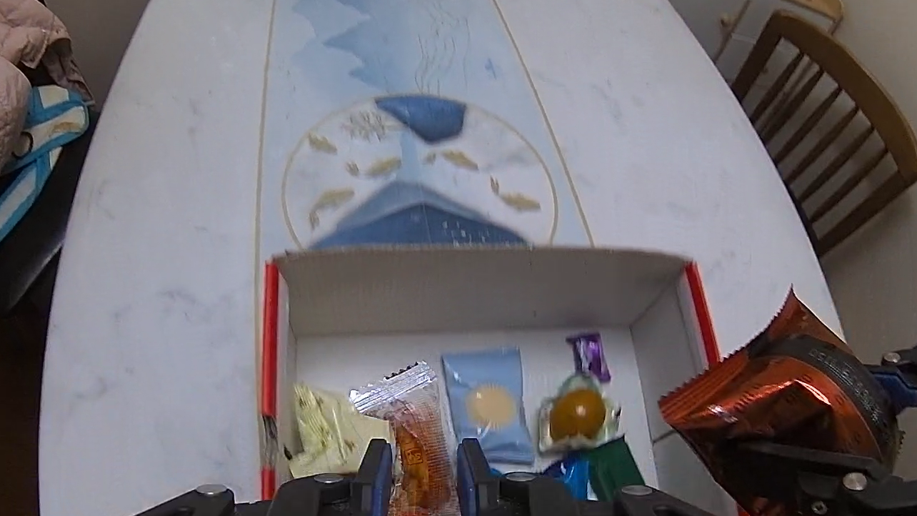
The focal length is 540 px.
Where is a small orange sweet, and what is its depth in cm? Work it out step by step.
Pixel: (577, 414)
Edges: (575, 389), (578, 435)
Span in the image = sqrt((578 - 575)^2 + (435 - 389)^2) = 46 px
Actual span ≈ 3.4 cm
Depth = focal length * actual span / span in the image = 540 * 3.4 / 46 = 39.9 cm
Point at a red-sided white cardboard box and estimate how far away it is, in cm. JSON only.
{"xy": [347, 317], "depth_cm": 37.7}
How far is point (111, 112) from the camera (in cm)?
48.4
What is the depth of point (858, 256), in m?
0.933
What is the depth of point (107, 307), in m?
0.393
